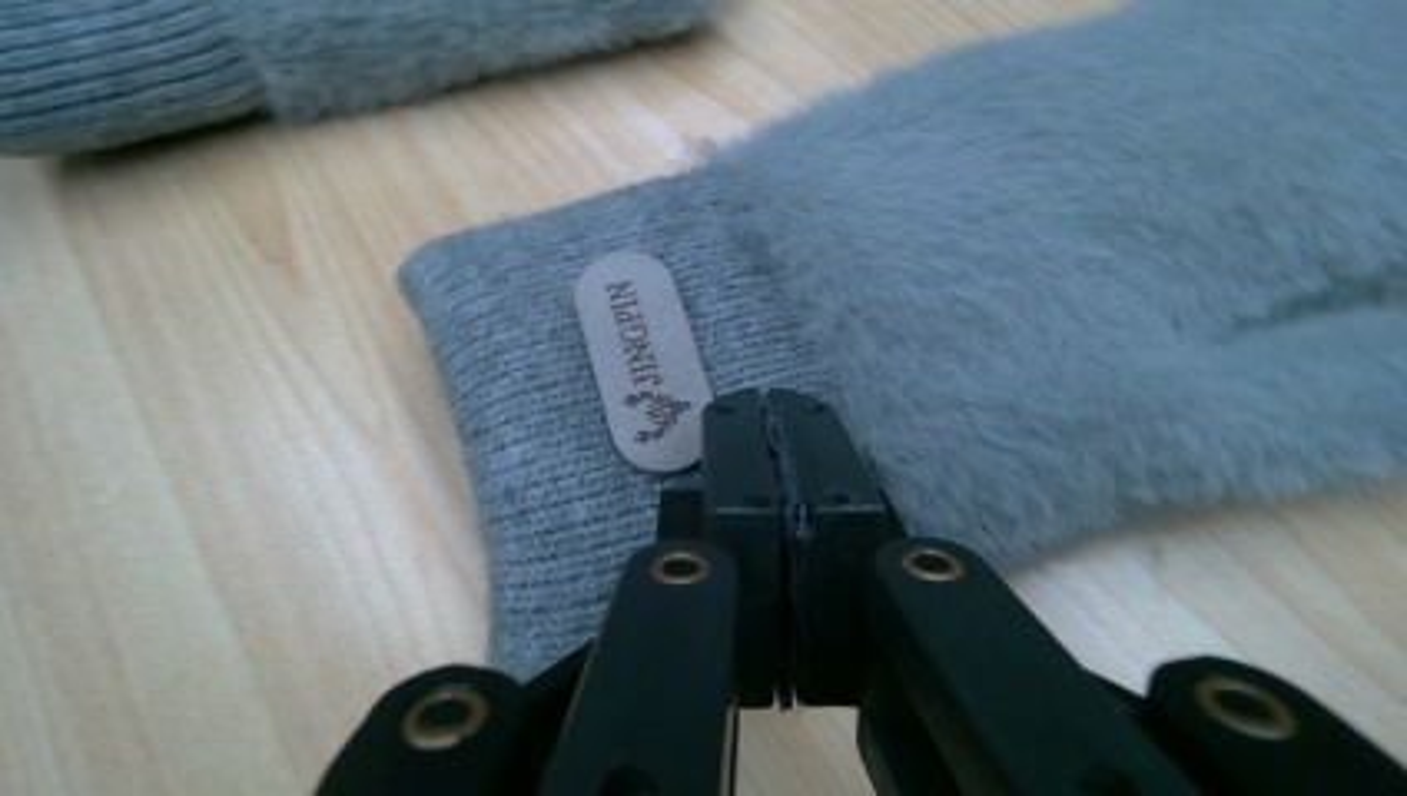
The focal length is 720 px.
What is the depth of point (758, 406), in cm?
10.4
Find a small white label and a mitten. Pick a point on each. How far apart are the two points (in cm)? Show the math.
Small white label: pixel (652, 379), depth: about 11.5 cm
Mitten: pixel (1053, 250), depth: about 13.3 cm
Offset in the image plane: about 7.7 cm
Depth offset = 13.3 - 11.5 = 1.8 cm
Distance = sqrt(offset in the image plane^2 + depth offset^2) = sqrt(7.7^2 + 1.8^2) = 7.9 cm
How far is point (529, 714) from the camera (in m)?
0.06
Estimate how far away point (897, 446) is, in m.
0.11
